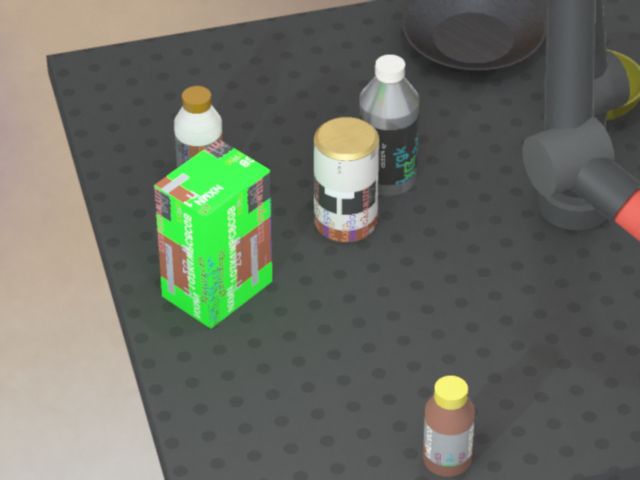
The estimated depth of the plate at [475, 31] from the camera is 2.60 m.
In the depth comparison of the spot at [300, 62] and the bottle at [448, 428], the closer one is the bottle at [448, 428].
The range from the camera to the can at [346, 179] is 2.29 m.
